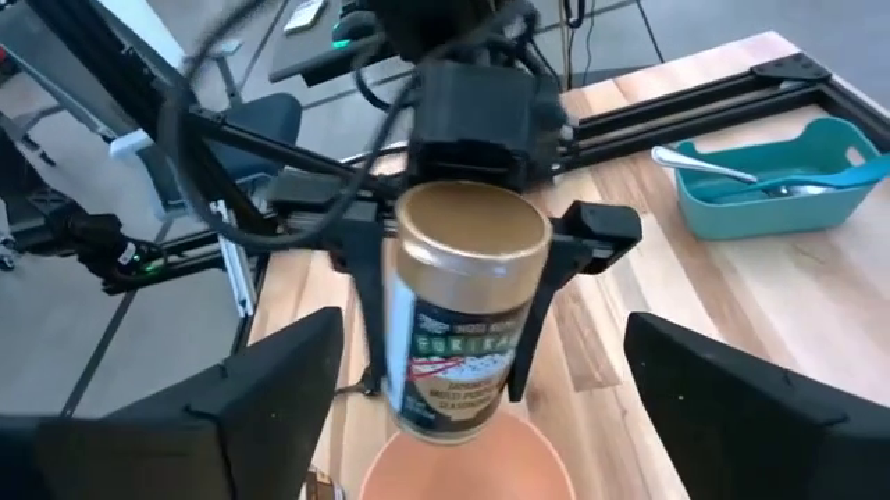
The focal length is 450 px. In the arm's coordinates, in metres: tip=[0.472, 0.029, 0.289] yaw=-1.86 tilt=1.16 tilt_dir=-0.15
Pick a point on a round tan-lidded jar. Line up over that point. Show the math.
Round tan-lidded jar: at (474, 231)
Where the gripper would land: below the image
Gap right in the image ≈ -0.007 m
Gap up in the image ≈ 0.058 m
Image right, in the arm's axes = (cos(yaw), sin(yaw)) = (cos(-1.86), sin(-1.86)) = (-0.285, -0.958)
Image up, in the arm's axes = (-sin(yaw), cos(yaw)) = (0.958, -0.285)
Move = gap right * image right + gap up * image up = -0.007 * (-0.285, -0.958) + 0.058 * (0.958, -0.285) = (0.058, -0.010) m
Target = tip + move = (0.472, 0.029) + (0.058, -0.010) = (0.530, 0.019) m
Length of the move = sqrt(0.058^2 + (-0.010)^2) = 0.059 m
Lined up to begin with (within 0.02 m)? 0.059 >= 0.02, so no
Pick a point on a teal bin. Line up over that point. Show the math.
Teal bin: at (753, 214)
Where the gripper would land: below the image
Gap right in the image ≈ 0.206 m
Gap up in the image ≈ 0.249 m
Image right, in the arm's axes = (cos(yaw), sin(yaw)) = (cos(-1.86), sin(-1.86)) = (-0.285, -0.958)
Image up, in the arm's axes = (-sin(yaw), cos(yaw)) = (0.958, -0.285)
Move = gap right * image right + gap up * image up = 0.206 * (-0.285, -0.958) + 0.249 * (0.958, -0.285) = (0.180, -0.268) m
Target = tip + move = (0.472, 0.029) + (0.180, -0.268) = (0.652, -0.239) m
Length of the move = sqrt(0.180^2 + (-0.268)^2) = 0.323 m
Lined up to begin with (within 0.02 m)? 0.323 >= 0.02, so no
